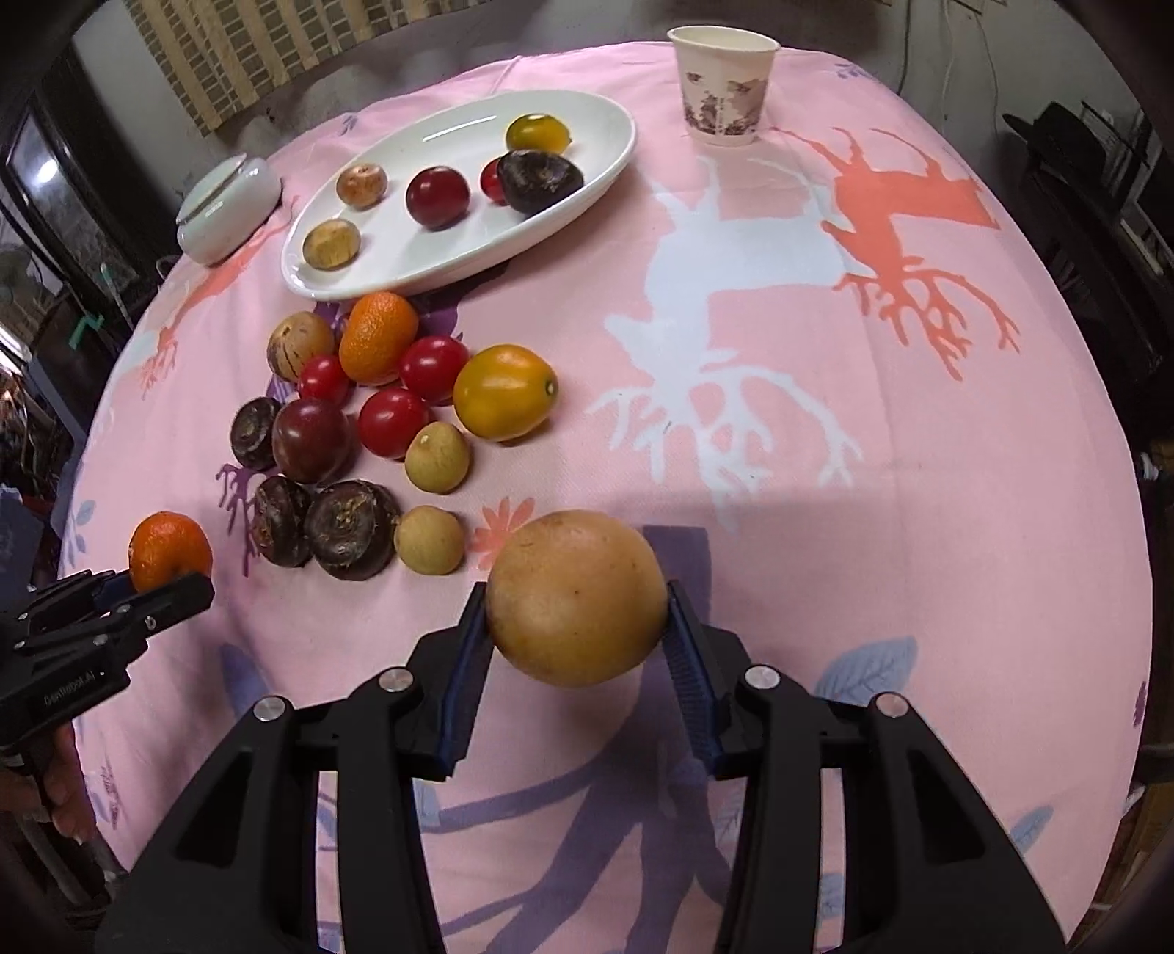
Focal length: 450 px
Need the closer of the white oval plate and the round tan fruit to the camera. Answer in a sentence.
Between the white oval plate and the round tan fruit, the lens is nearest to the round tan fruit.

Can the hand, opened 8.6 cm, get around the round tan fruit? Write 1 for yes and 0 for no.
1

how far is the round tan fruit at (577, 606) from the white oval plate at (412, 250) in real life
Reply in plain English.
Straight-line distance, the white oval plate to the round tan fruit: 24.7 cm.

